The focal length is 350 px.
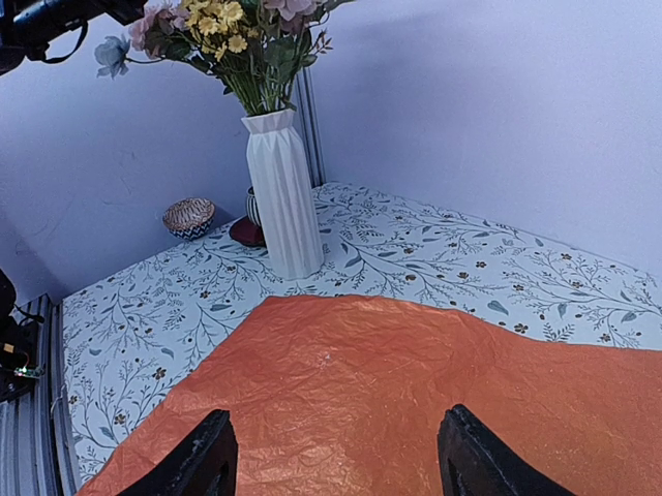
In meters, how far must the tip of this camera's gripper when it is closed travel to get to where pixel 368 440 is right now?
0.203

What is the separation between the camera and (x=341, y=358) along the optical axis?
0.341m

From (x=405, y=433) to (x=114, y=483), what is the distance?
0.274 m

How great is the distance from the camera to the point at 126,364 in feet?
1.261

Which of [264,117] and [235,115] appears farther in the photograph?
[235,115]

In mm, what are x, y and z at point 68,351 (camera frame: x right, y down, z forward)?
(-395, 158, 408)

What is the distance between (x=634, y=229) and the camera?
385 millimetres

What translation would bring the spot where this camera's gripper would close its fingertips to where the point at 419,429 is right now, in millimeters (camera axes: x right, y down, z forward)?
(73, 104, 174)

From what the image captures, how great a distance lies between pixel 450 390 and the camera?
29.6 centimetres

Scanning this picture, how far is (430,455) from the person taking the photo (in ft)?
0.803

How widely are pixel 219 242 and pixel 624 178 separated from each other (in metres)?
0.705

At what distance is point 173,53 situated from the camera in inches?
14.77

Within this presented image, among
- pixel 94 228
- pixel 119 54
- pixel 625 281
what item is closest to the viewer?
pixel 119 54

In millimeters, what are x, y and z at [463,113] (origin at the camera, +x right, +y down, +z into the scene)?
(226, -229, 549)

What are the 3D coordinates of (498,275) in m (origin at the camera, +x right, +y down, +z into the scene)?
(0.230, 0.040, 0.454)

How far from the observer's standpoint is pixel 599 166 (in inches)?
15.77

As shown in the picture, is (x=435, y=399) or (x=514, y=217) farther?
(x=514, y=217)

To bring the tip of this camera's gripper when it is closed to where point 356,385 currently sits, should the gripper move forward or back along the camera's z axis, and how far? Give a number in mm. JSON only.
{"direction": "forward", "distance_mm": 214}

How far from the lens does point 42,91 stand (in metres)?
0.468

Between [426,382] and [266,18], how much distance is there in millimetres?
426

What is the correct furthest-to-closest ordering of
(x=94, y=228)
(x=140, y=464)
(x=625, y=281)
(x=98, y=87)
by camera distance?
(x=94, y=228), (x=98, y=87), (x=625, y=281), (x=140, y=464)

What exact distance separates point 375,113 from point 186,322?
54.8cm

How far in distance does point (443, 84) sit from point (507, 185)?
209 mm

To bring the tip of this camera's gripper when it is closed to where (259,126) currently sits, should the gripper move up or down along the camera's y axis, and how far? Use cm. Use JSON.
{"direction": "up", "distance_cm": 20.4}

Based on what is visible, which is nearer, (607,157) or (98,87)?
(607,157)

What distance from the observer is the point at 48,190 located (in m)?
0.535

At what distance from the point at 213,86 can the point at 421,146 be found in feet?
1.530
